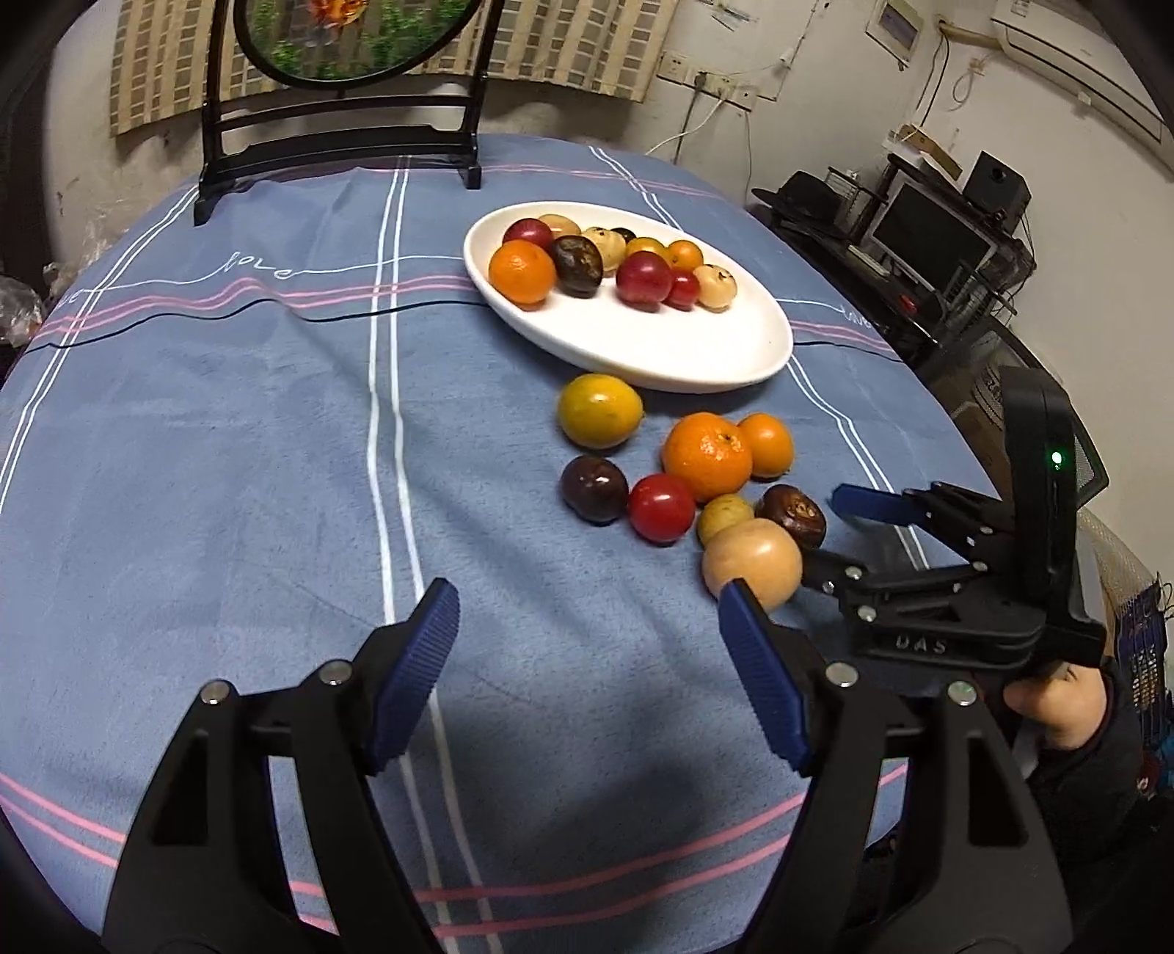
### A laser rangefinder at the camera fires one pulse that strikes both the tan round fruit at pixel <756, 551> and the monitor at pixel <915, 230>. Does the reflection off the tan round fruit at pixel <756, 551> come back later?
No.

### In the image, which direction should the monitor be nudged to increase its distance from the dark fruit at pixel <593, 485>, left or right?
Right.

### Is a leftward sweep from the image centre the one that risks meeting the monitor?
No.

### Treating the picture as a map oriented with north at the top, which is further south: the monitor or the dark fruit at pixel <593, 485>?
The dark fruit.

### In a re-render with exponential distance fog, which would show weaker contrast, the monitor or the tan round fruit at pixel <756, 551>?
The monitor.

